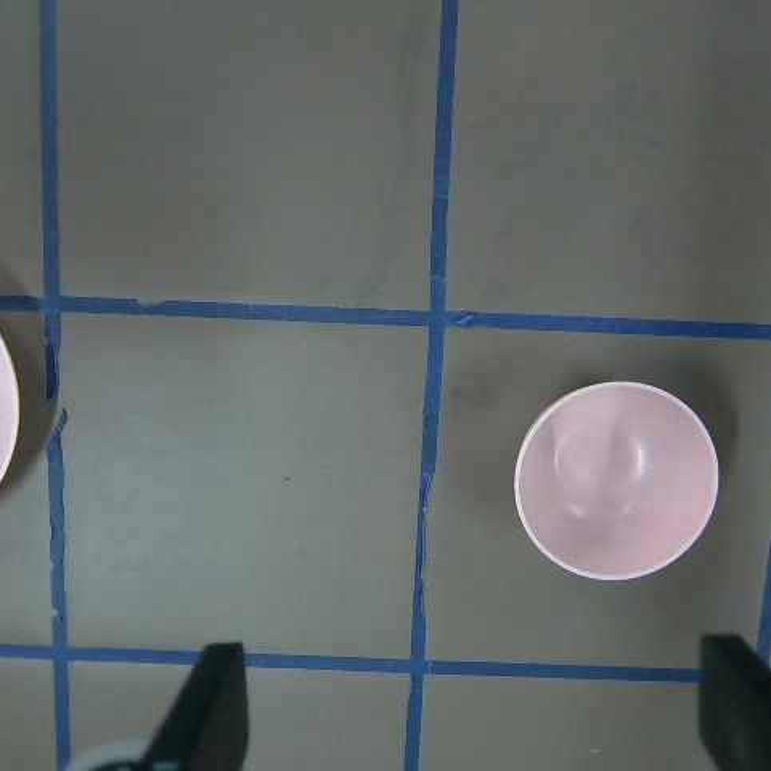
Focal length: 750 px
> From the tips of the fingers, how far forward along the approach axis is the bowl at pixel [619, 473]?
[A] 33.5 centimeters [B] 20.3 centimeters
A
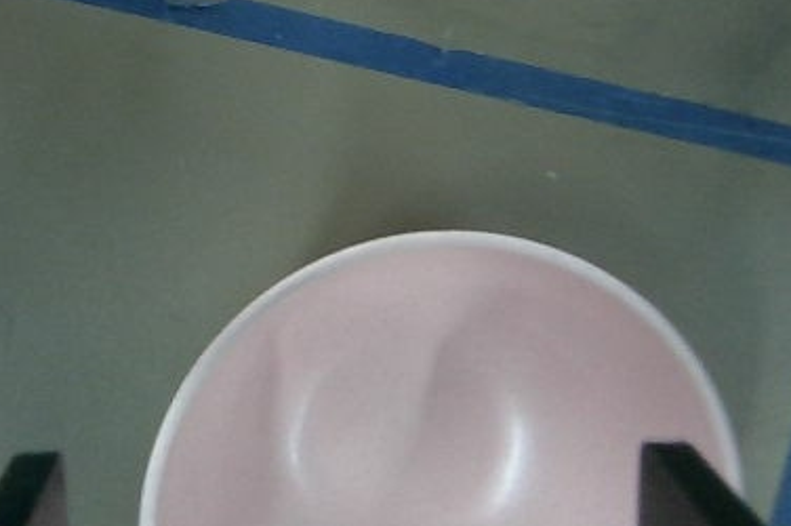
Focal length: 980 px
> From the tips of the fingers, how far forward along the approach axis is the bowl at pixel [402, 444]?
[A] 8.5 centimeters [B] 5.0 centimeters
A
